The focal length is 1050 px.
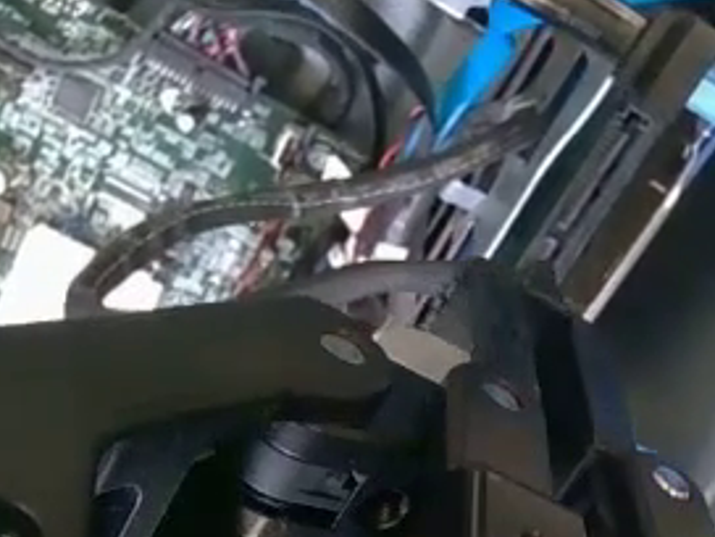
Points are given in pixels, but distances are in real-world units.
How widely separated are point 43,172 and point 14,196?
1.3 centimetres

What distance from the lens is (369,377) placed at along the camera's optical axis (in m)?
0.110

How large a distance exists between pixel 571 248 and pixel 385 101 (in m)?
0.143

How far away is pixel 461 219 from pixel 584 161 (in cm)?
6.6

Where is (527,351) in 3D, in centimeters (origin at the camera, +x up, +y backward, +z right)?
(-1.1, -13.4, 2.2)

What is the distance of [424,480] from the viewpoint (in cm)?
10.4

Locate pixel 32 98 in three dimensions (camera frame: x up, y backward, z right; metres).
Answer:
(0.050, -0.335, -0.097)

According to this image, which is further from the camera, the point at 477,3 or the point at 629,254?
the point at 477,3

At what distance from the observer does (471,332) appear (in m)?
0.136

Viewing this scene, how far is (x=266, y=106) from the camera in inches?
12.82

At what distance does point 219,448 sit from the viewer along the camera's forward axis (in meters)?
0.103

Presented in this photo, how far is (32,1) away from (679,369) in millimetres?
213

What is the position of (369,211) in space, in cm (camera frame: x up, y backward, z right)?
(1.4, -27.5, 0.4)

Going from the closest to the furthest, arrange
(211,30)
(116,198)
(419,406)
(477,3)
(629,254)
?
1. (419,406)
2. (629,254)
3. (477,3)
4. (211,30)
5. (116,198)

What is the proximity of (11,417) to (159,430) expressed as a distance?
0.013 meters

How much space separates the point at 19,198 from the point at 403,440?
0.266 metres

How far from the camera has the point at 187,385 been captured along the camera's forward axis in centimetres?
9.5

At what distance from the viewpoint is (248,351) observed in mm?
104

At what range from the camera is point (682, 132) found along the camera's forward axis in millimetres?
183

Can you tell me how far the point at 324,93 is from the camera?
1.076 ft

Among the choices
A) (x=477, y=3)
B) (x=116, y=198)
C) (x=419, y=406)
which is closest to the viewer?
(x=419, y=406)
